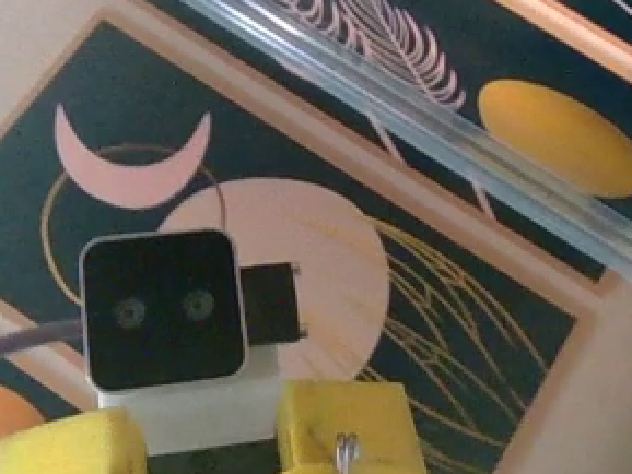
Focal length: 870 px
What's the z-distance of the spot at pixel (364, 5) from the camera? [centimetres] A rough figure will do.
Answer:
About 83 centimetres from the camera.
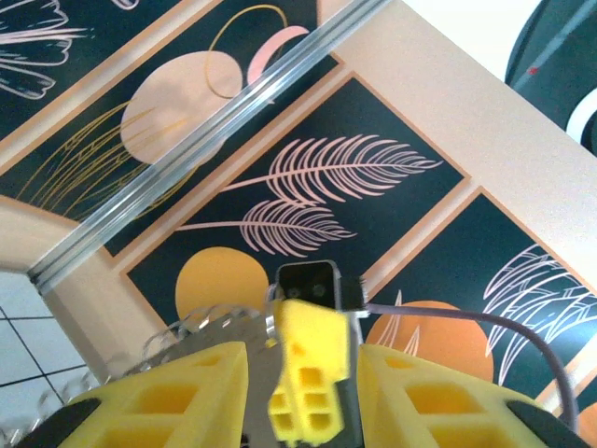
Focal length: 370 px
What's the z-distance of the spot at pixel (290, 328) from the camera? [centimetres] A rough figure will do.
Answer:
About 15 centimetres from the camera.
